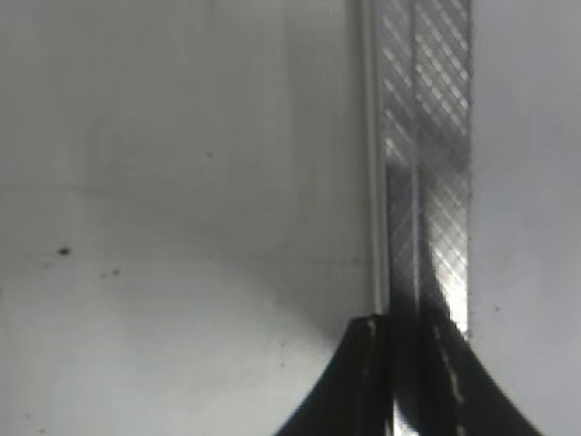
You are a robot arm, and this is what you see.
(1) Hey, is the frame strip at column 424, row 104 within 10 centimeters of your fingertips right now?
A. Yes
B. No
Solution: A.
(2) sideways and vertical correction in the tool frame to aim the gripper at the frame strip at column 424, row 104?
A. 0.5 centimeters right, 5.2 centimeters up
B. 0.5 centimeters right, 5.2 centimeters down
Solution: A.
